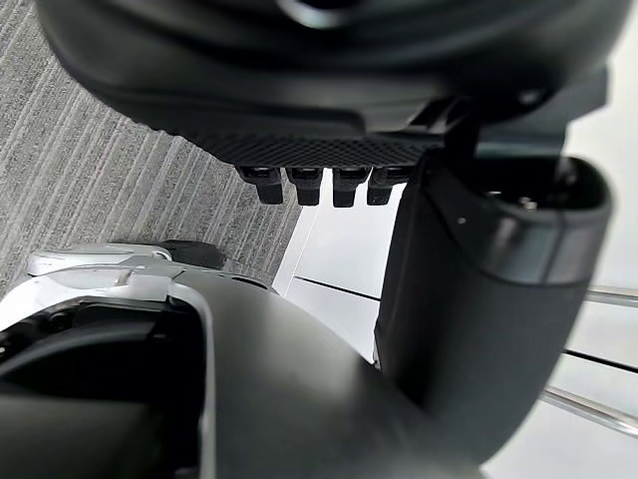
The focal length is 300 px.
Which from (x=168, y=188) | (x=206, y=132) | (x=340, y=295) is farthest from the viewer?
(x=168, y=188)

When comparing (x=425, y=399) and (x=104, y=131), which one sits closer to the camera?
(x=425, y=399)

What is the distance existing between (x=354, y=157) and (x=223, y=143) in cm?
3.6

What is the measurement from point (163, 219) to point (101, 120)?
187mm

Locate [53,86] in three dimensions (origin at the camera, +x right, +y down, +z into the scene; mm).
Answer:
(-449, -268, 463)

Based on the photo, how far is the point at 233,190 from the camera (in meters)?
0.610

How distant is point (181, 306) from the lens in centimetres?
8.5

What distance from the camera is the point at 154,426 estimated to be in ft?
0.150

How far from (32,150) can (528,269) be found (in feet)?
2.212

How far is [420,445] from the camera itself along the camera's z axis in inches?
1.72

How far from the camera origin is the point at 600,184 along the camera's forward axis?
0.167ft

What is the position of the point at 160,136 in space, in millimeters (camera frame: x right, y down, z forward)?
(-314, -215, 540)

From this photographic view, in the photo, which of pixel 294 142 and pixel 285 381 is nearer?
pixel 285 381

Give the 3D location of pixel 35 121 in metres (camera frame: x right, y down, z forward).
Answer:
(-0.471, -0.209, 0.457)

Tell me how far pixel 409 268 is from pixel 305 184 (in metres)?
0.086

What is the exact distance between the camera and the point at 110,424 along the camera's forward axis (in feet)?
0.138

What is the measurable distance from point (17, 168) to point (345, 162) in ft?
2.052

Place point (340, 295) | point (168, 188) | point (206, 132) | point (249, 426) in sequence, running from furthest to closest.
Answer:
point (168, 188) > point (340, 295) > point (206, 132) > point (249, 426)

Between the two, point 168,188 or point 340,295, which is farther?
point 168,188

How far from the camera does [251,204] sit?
24.84 inches

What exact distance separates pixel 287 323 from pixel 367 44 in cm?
5.2

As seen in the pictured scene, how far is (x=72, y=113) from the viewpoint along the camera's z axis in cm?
47.9

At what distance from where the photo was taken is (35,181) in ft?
1.523
